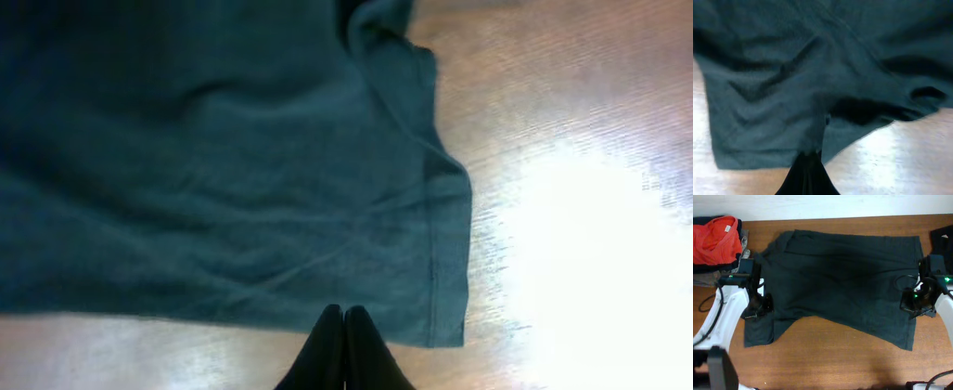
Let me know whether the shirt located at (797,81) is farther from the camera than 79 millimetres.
Yep

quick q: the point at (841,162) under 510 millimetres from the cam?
Yep

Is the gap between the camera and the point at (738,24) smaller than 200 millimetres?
Yep

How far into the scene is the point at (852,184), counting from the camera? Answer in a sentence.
It's about 230 millimetres away.

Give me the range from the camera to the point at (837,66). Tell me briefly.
Estimated at 162 millimetres.

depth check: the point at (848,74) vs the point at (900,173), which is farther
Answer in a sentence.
The point at (900,173) is the more distant one.

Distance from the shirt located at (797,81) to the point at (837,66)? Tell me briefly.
~39 millimetres

